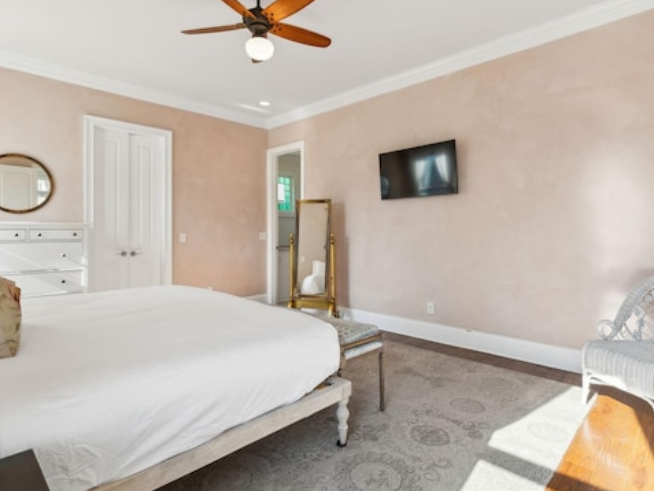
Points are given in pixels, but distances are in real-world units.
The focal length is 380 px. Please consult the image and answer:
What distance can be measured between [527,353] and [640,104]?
2.06 metres

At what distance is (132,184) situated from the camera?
4.38 m

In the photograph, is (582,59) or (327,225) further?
(327,225)

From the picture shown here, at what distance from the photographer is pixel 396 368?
10.2ft

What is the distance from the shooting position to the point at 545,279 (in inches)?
123

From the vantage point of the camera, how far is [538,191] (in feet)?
10.3

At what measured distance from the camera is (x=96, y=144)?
4.08 m

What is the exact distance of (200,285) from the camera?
16.0 feet

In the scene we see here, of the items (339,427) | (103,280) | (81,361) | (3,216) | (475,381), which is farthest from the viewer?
(103,280)

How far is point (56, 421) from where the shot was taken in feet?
3.57

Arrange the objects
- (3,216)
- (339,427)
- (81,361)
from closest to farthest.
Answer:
(81,361)
(339,427)
(3,216)

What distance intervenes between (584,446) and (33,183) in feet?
15.7

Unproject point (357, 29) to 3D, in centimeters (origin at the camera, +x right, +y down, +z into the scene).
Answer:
(25, -176, 306)

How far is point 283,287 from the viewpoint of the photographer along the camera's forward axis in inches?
233

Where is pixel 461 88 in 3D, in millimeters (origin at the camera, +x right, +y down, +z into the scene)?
(1283, -1501, 3593)

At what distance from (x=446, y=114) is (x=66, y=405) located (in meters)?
3.69

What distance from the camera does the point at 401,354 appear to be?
3449mm

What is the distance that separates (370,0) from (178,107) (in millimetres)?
2923

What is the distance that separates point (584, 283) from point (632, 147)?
1.04m

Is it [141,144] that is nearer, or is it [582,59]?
[582,59]

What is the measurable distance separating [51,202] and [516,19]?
4.51 meters

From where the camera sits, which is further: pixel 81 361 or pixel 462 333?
pixel 462 333

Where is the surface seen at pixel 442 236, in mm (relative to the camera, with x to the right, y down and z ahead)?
(1148, -90, 3780)
